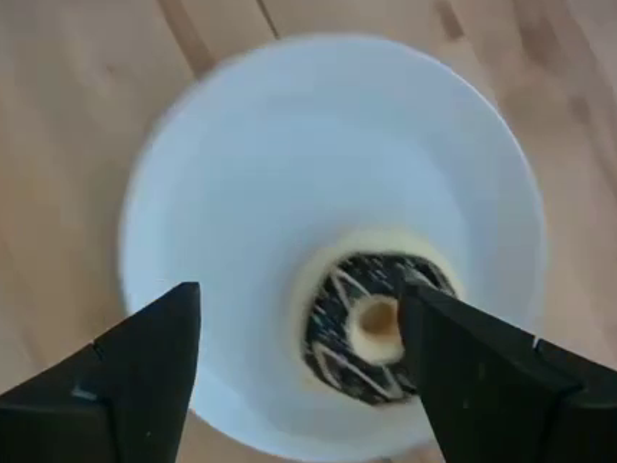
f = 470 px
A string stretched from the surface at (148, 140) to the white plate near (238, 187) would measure 1.9 in.
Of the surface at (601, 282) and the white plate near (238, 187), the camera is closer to the white plate near (238, 187).
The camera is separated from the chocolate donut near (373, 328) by 8.2 in.
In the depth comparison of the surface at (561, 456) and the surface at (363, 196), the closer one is the surface at (561, 456).
